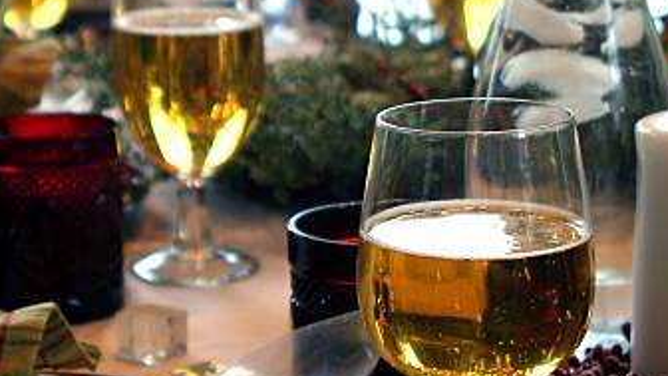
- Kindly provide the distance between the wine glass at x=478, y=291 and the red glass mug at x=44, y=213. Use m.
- Around 0.312 m.
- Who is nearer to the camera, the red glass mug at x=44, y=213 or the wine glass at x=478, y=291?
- The wine glass.
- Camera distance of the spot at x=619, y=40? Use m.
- It's 1.098 m away.
